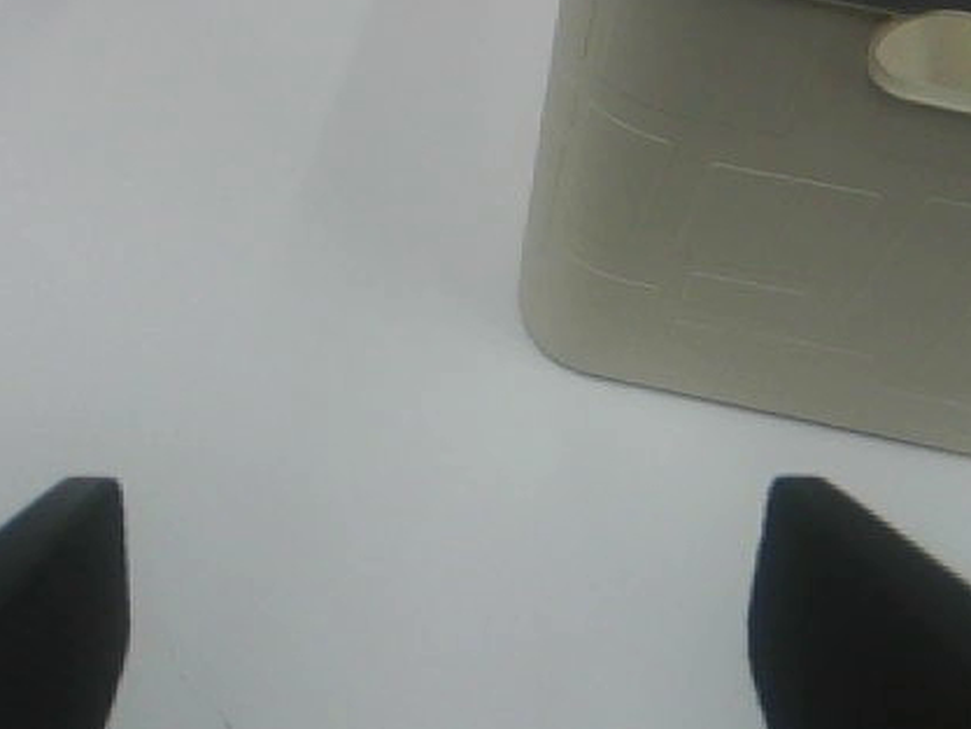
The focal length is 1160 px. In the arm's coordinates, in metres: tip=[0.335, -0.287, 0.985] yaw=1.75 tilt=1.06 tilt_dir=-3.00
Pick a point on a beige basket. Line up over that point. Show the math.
Beige basket: at (820, 206)
Where the gripper would land: below the picture
Gap right in the picture: about 0.120 m
Gap up in the picture: about 0.166 m
Picture right, in the arm's axes = (cos(yaw), sin(yaw)) = (cos(1.75), sin(1.75)) = (-0.178, 0.984)
Picture up, in the arm's axes = (-sin(yaw), cos(yaw)) = (-0.984, -0.178)
Move = gap right * picture right + gap up * picture up = 0.120 * (-0.178, 0.984) + 0.166 * (-0.984, -0.178) = (-0.185, 0.089) m
Goal = tip + move = (0.335, -0.287) + (-0.185, 0.089) = (0.150, -0.198) m
Length of the move = sqrt((-0.185)^2 + 0.089^2) = 0.205 m
Already lined up (within 0.02 m)? 0.205 >= 0.02, so no
